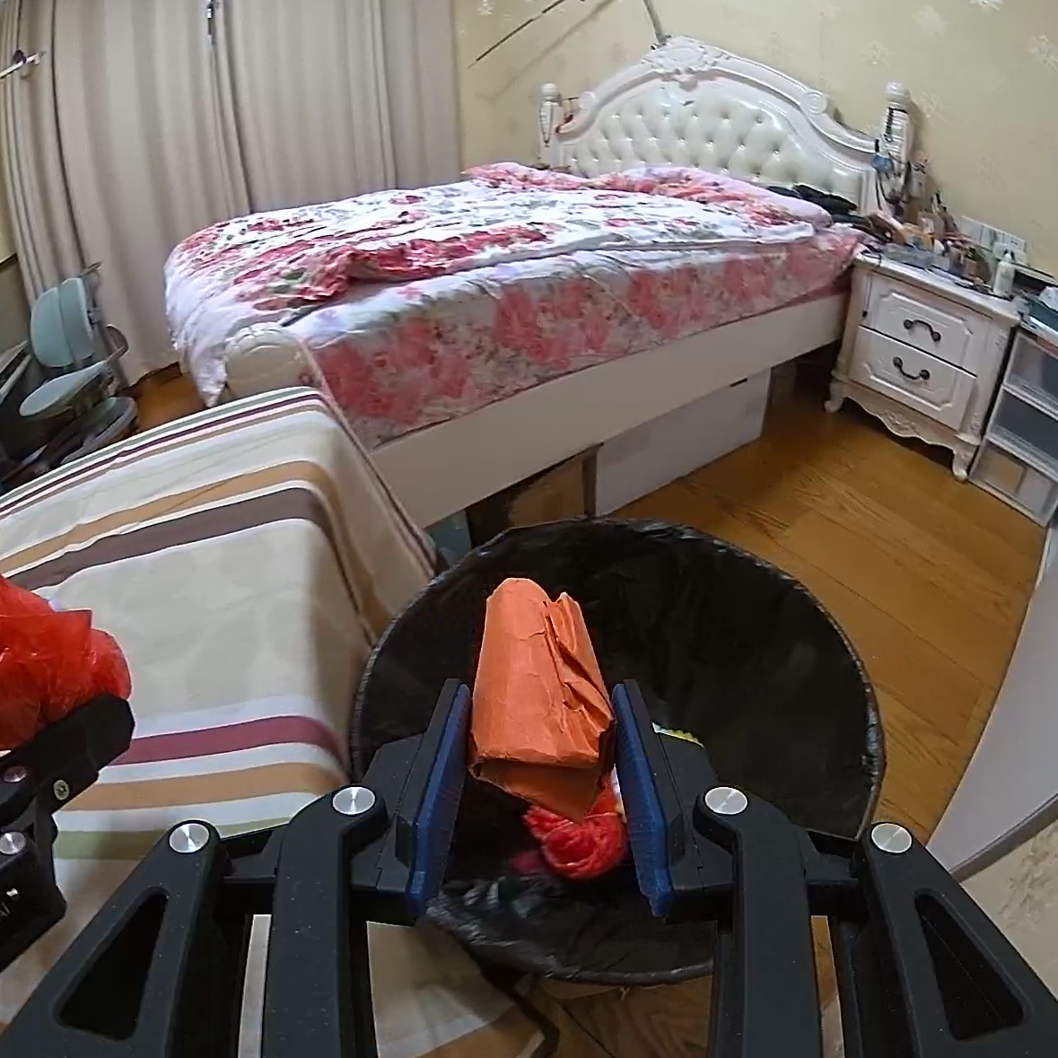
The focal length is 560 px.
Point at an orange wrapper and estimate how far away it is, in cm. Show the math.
Position in the image: (538, 700)
Edge pixels: (474, 689), (609, 707)
Size in pixels = √((609 - 474)² + (707 - 689)²) = 136 px
Physical size ≈ 2.8 cm
Depth = focal length × physical size / size in pixels = 560 × 2.8 / 136 = 11.5 cm
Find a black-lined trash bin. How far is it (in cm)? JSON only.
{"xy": [738, 660], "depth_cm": 34.7}
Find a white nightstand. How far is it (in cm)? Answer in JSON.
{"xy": [922, 355], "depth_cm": 126.0}
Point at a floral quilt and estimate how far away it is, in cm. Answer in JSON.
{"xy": [433, 302], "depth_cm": 67.9}
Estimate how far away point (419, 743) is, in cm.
9.6
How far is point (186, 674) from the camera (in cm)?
19.6
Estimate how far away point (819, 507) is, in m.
1.265
